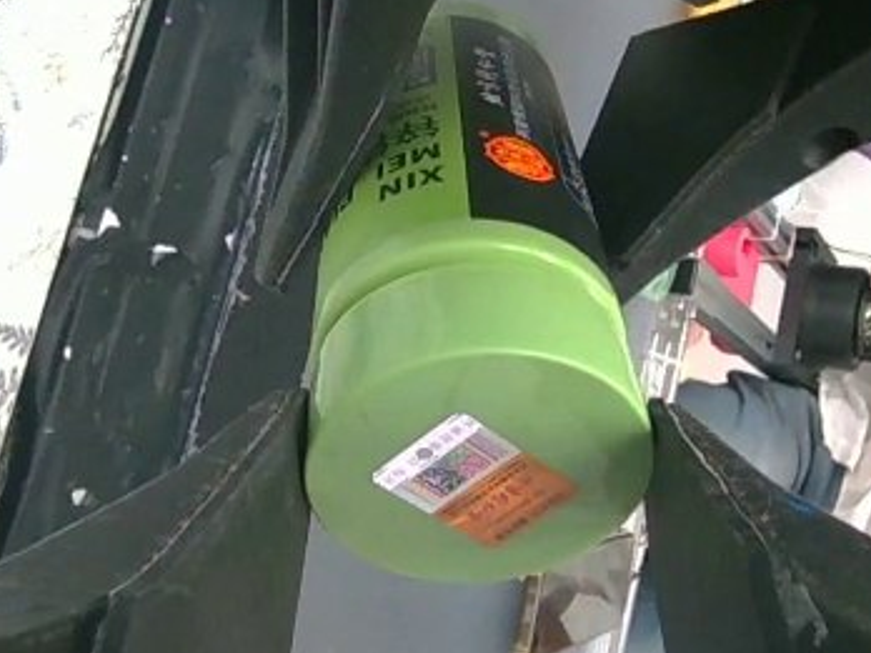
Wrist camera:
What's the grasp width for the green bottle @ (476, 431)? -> About 4.3 cm
